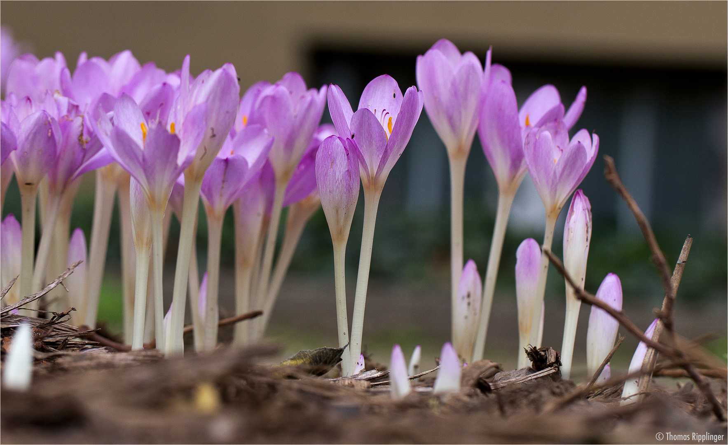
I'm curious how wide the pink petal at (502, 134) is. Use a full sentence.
The pink petal at (502, 134) measures 0.8 inches across.
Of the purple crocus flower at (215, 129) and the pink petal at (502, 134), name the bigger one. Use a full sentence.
If the purple crocus flower at (215, 129) and the pink petal at (502, 134) were placed side by side, the bigger would be the purple crocus flower.
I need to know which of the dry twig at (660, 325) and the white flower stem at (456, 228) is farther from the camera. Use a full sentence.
Depth comparison of the dry twig at (660, 325) and the white flower stem at (456, 228): the farther is the white flower stem.
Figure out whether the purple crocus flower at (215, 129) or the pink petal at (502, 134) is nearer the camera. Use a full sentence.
Between the pink petal at (502, 134) and the purple crocus flower at (215, 129), the one more in the foreground is the purple crocus flower.
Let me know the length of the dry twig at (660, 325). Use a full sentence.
Judging from the image, the dry twig at (660, 325) is about 2.8 inches long.
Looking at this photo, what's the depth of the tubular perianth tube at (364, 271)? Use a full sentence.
The tubular perianth tube at (364, 271) lies at roughly 14.6 inches from the camera.
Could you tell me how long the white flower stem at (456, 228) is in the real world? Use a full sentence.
The actual length of the white flower stem at (456, 228) is close to 3.9 inches.
